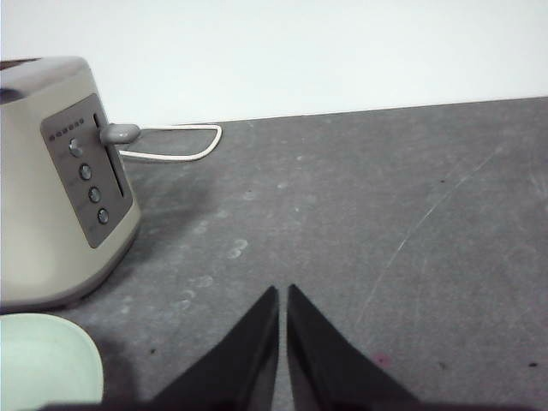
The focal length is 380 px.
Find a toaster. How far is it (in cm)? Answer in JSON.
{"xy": [71, 213], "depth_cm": 30.3}
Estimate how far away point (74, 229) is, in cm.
30.7
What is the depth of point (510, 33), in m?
0.617
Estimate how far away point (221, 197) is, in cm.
47.8
